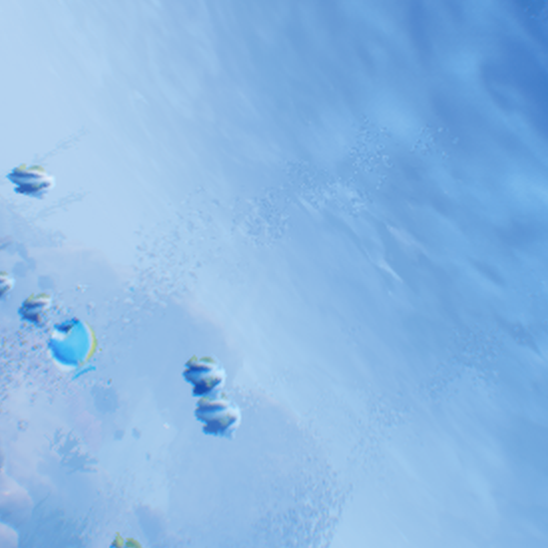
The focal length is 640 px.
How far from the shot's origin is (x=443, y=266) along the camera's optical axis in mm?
18285

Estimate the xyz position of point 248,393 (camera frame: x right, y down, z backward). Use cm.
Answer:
(-109, 543, -3213)

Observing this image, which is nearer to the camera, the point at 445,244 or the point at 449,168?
the point at 449,168

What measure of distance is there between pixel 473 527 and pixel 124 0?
92.7 ft

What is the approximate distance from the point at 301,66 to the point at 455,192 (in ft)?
20.3

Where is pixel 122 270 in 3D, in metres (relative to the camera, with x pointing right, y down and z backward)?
(-7.09, -0.43, -31.43)

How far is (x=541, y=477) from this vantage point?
68.9 feet

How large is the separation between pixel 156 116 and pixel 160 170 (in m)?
6.85

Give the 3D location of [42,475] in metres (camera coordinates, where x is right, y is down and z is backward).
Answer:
(-6.35, 5.39, -19.64)

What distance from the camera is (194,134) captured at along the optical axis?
102 ft

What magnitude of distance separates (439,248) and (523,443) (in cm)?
731

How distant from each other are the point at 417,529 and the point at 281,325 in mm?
13407

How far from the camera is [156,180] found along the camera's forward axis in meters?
44.3

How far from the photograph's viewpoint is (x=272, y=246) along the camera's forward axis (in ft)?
101

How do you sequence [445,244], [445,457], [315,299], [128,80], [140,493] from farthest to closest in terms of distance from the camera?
[140,493] > [128,80] > [315,299] > [445,457] > [445,244]

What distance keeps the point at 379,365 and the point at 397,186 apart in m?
11.8

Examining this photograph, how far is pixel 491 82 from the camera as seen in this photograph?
12.2 meters

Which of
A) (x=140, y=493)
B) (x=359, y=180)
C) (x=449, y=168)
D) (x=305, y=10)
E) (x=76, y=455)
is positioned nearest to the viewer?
(x=449, y=168)

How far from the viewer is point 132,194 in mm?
55492

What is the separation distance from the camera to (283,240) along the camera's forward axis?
94.6 feet

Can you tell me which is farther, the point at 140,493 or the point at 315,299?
the point at 140,493

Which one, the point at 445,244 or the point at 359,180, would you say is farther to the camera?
the point at 359,180

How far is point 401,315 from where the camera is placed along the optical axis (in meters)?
22.8
